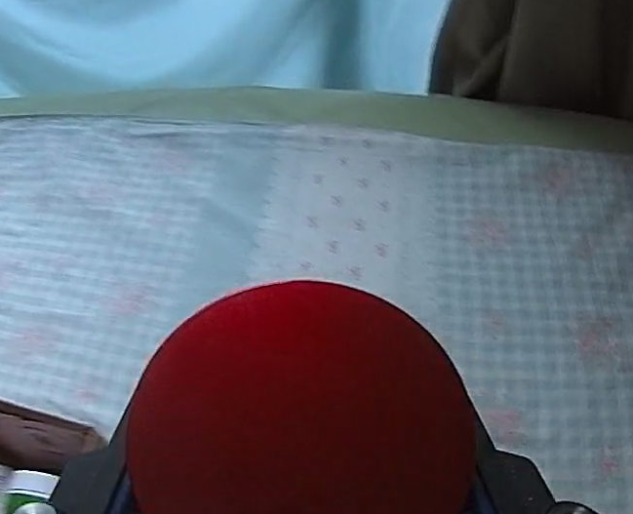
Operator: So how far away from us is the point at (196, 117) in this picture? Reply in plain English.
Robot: The range from the camera to the point at (196, 117) is 74.6 centimeters.
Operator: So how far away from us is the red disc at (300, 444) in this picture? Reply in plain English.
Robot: The range from the camera to the red disc at (300, 444) is 7.9 centimeters.
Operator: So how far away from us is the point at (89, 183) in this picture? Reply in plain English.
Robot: The range from the camera to the point at (89, 183) is 67.9 centimeters.
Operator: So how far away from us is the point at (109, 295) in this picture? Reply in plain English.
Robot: The range from the camera to the point at (109, 295) is 56.7 centimeters.
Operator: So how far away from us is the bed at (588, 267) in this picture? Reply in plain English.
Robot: The range from the camera to the bed at (588, 267) is 54.6 centimeters.
